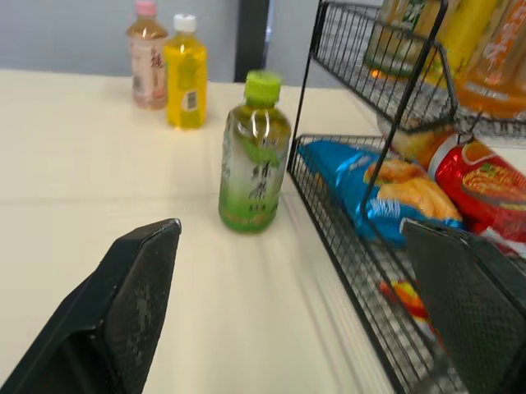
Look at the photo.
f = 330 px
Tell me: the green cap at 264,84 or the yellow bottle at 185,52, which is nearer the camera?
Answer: green cap
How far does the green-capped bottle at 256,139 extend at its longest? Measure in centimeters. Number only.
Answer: 15.6
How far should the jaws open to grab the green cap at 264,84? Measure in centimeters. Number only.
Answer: 2.8
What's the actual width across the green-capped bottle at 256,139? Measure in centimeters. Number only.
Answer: 5.9
